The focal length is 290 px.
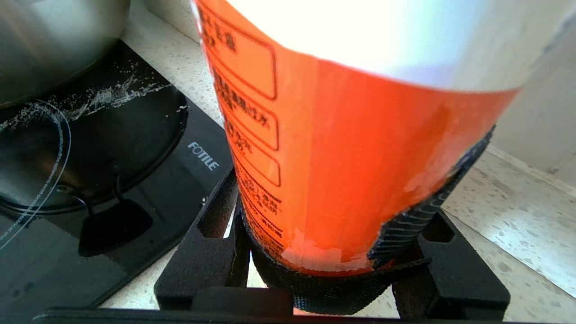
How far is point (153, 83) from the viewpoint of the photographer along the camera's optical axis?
263 millimetres

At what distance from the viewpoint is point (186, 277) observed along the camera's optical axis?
68 mm

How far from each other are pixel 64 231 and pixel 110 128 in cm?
8.7

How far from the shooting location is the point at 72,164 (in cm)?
20.6

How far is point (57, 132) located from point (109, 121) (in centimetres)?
3.9

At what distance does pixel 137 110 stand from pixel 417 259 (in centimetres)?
23.9

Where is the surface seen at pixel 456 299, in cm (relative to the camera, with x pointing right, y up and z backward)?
(3.8, -3.0, -6.5)

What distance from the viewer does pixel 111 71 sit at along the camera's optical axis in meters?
0.275

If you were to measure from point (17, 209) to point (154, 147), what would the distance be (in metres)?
0.089

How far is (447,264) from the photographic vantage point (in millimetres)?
72

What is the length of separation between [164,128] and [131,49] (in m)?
0.133

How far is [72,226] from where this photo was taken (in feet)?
0.583

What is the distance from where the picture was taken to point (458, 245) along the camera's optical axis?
0.251 feet

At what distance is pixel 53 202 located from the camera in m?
0.187

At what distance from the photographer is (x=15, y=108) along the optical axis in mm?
244

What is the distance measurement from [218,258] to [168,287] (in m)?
0.013

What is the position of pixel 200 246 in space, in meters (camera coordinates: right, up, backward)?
(-0.023, -0.021, -0.076)

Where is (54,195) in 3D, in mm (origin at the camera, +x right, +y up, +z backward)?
(-153, -19, -190)
